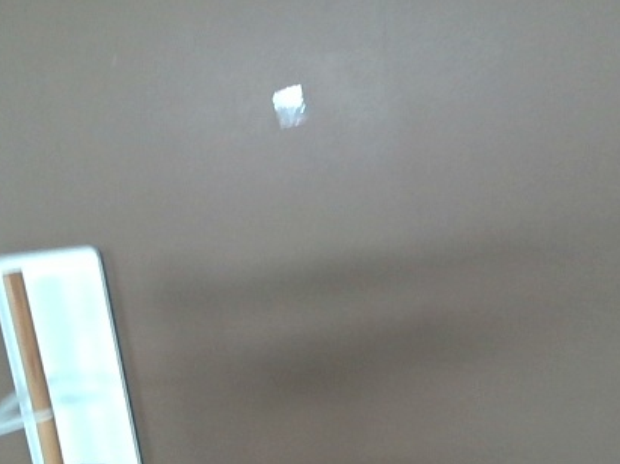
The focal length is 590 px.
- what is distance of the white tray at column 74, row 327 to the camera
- About 55.3 cm.
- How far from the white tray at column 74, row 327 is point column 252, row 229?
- About 19.6 cm.
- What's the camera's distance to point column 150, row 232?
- About 54.0 cm.
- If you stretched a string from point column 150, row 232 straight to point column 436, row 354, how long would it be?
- About 28.9 cm.
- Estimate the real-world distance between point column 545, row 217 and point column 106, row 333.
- About 42.0 cm.
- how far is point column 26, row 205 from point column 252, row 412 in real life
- About 28.6 cm.
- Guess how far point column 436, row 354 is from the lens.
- About 54.2 cm.
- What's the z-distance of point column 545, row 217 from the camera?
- About 52.1 cm.
